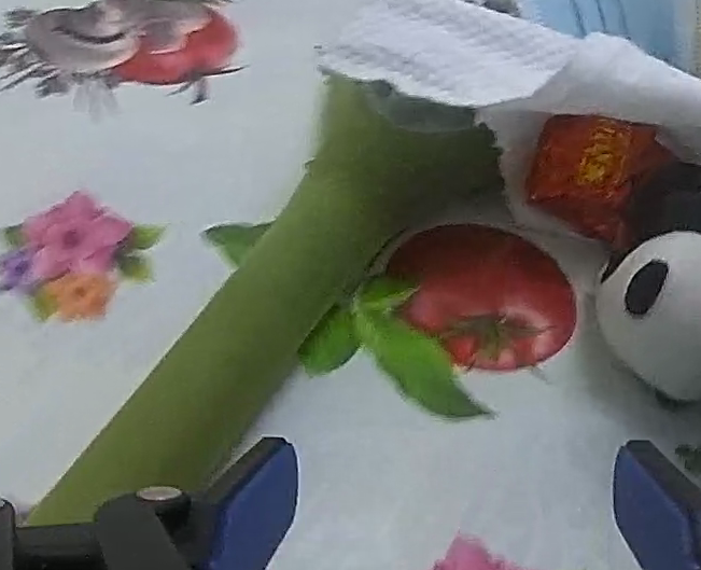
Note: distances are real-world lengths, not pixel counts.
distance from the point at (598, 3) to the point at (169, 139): 18.3 cm
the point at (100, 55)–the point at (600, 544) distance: 28.6 cm
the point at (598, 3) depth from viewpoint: 30.7 cm
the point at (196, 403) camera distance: 21.5 cm
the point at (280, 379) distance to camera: 24.7 cm
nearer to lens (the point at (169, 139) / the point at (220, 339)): the point at (220, 339)
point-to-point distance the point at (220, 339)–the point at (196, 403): 2.1 cm
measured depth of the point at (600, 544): 22.5 cm
